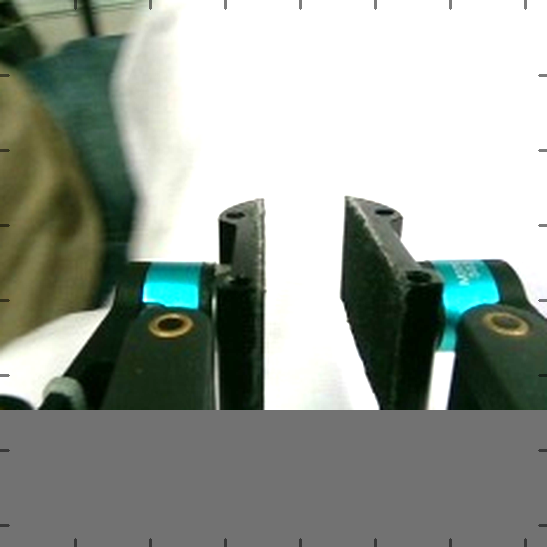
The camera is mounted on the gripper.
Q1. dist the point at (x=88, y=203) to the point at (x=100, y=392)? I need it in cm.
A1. 25.0

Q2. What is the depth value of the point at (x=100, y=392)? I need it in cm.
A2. 6.8

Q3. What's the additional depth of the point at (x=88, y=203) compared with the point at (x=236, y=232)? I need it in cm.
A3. 21.1

